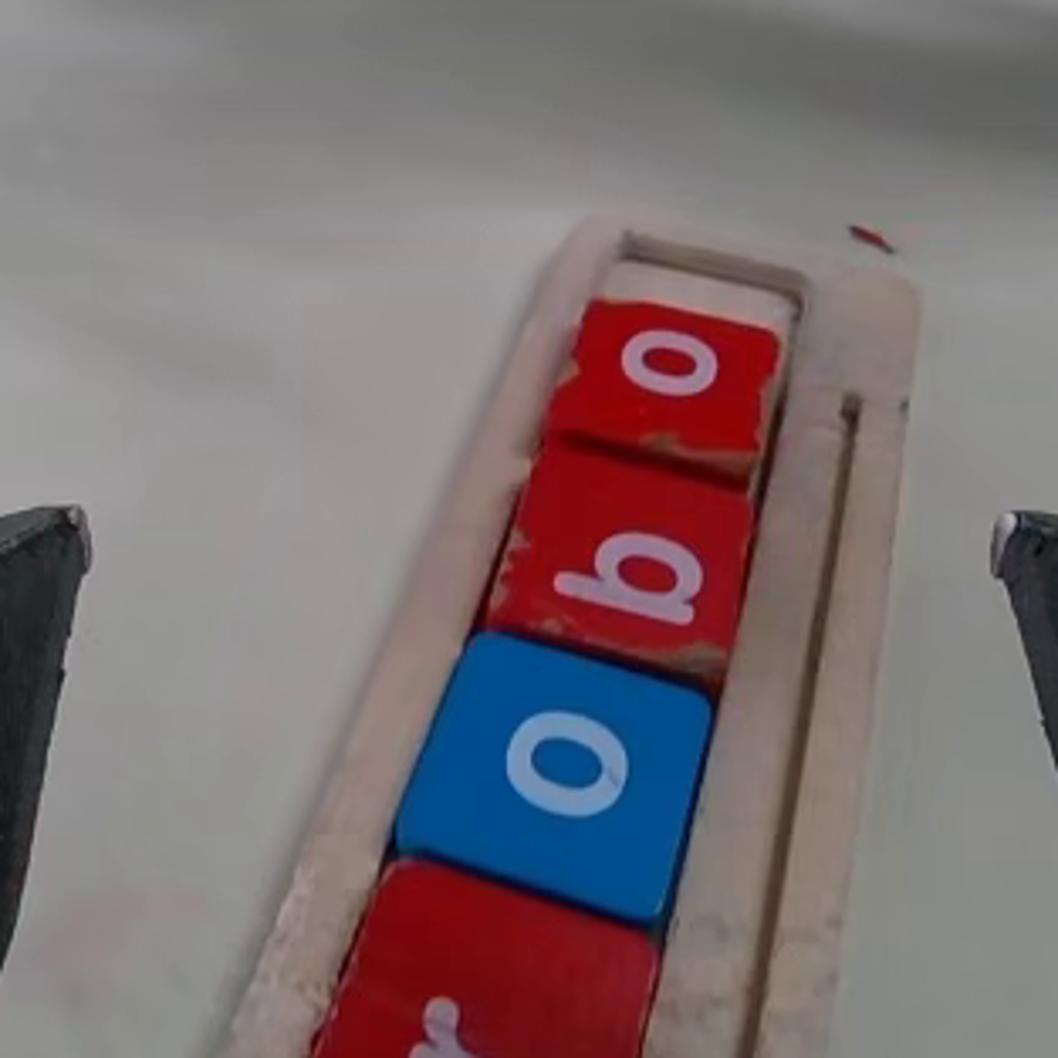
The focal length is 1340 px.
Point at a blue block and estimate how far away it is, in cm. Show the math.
Pixel: (552, 785)
Endpoints: (432, 737), (691, 815)
Size in the image = sqrt((691 - 432)^2 + (815 - 737)^2) = 270 px
Actual size ≈ 3.1 cm
Distance from the camera = focal length * actual size / size in the image = 1340 * 3.1 / 270 = 15.4 cm
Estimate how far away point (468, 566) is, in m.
0.18
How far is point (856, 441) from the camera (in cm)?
19.7
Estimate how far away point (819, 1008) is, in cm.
13.9
